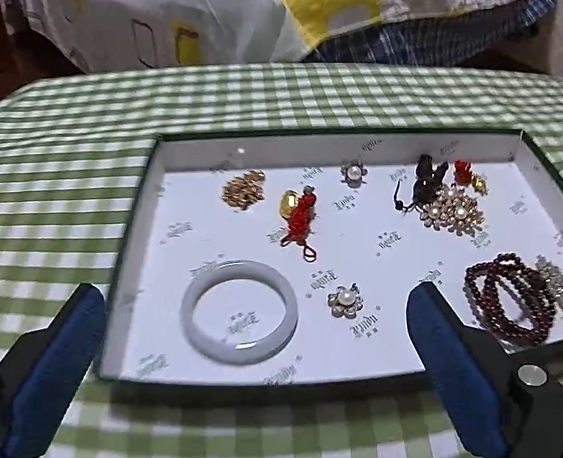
Q1. Is the separation between the point at (x=414, y=161) and the camera under 20 centimetres? (yes/no)
A1. no

Q2. Give me the direct distance from the point at (x=126, y=121) to the point at (x=369, y=246). (in cm)
A2. approximately 31.0 centimetres

Q3. Which is more close to camera, the point at (x=395, y=207) or the point at (x=135, y=241)?
A3. the point at (x=135, y=241)

Q4. Which object, the point at (x=252, y=126) or the point at (x=369, y=246), has more distance to the camera?
A4. the point at (x=252, y=126)

Q5. From this vantage point, how far off is the point at (x=91, y=72), in cm?
A5. approximately 116.0 centimetres

